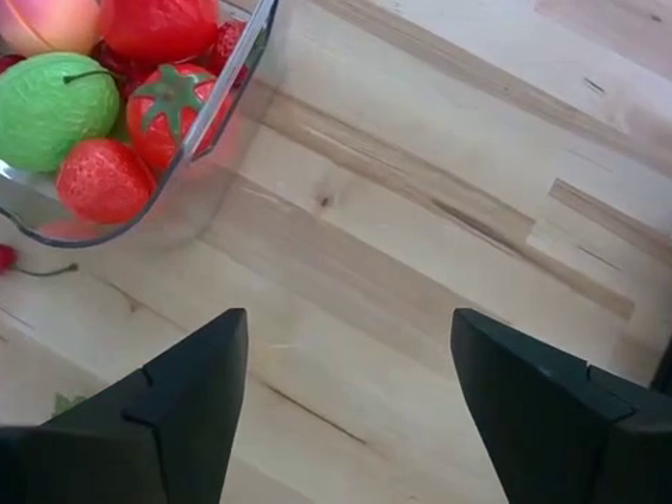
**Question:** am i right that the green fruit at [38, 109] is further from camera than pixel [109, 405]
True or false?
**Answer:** True.

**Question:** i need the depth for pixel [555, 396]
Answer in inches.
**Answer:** Estimated at 2.8in.

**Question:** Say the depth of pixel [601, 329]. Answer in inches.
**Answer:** Approximately 10.2in.

